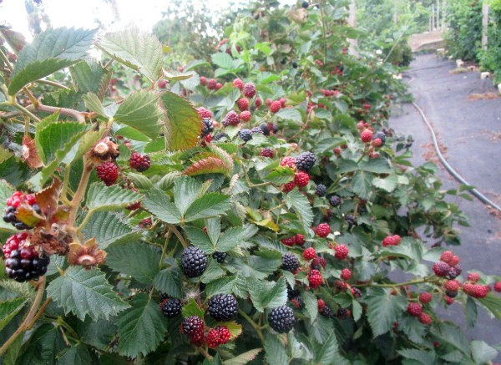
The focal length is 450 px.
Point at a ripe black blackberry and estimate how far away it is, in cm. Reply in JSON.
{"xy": [26, 265], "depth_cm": 21.9}
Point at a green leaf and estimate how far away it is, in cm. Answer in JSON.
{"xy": [49, 55], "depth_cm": 29.1}
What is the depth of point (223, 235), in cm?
33.0
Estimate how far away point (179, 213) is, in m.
0.314
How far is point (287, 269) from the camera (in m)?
0.401
